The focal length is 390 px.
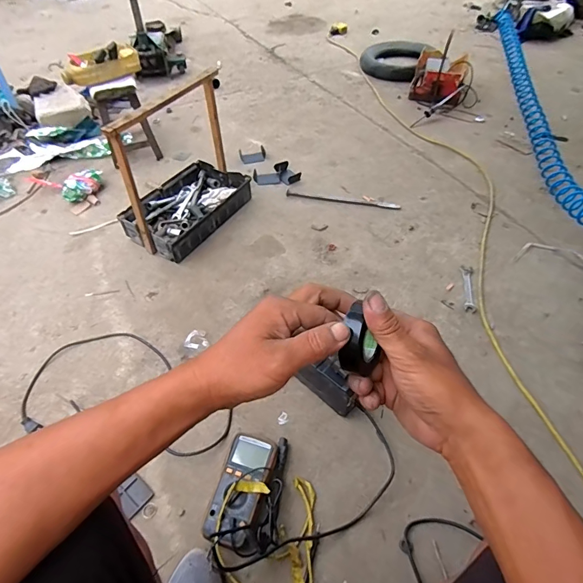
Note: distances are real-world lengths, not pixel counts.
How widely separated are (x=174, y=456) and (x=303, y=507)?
0.254 meters

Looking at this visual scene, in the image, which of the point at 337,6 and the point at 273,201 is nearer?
the point at 273,201

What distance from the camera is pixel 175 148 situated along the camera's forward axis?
1.311m

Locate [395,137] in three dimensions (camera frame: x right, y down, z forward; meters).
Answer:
(0.346, -0.515, 1.314)

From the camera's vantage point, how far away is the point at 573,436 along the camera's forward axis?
742 mm

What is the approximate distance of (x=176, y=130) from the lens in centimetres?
137.7

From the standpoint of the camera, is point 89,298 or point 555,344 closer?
point 555,344

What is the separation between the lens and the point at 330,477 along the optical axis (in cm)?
71.8

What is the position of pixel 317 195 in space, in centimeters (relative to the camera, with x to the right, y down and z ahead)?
(7.6, -28.5, 116.5)

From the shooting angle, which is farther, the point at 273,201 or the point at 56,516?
the point at 273,201

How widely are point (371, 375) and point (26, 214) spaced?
45.31 inches

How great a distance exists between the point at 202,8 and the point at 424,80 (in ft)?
4.395

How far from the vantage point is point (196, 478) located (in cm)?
71.4

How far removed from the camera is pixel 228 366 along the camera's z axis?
0.925 ft

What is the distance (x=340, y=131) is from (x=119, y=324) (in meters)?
0.954

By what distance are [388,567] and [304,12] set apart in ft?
7.326

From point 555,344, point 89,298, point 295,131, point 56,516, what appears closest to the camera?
point 56,516

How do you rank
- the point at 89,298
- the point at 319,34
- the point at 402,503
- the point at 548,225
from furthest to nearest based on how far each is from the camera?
the point at 319,34 → the point at 548,225 → the point at 89,298 → the point at 402,503

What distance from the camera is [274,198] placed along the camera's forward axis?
3.811ft

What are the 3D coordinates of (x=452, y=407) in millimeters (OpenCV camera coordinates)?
(119, 86, 290)

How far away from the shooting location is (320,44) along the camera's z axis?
5.767 feet

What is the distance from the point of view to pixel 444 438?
0.985 ft

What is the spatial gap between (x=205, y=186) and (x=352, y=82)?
32.12 inches
